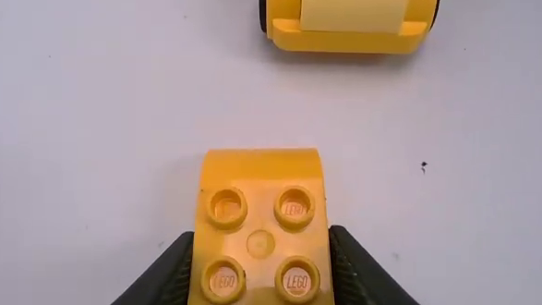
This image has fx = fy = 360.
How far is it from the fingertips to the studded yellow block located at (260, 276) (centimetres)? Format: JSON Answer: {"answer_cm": 1.4}
